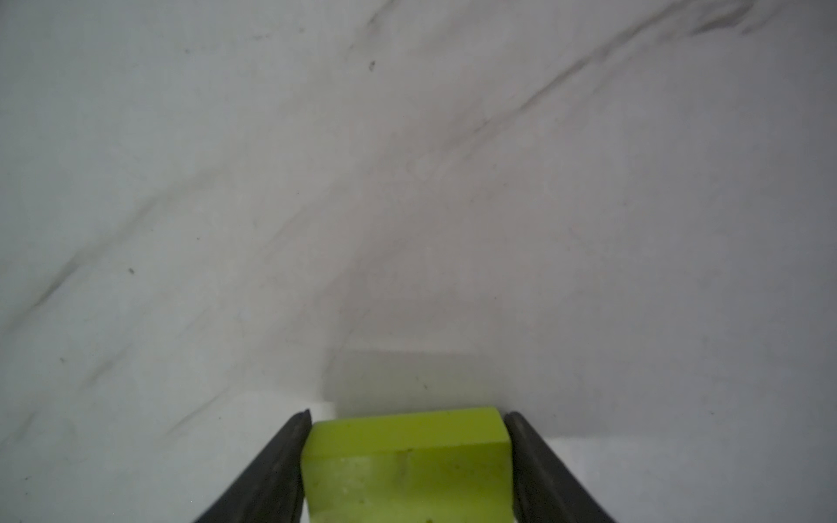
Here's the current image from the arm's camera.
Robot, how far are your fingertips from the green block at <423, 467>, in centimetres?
roughly 1.4 cm
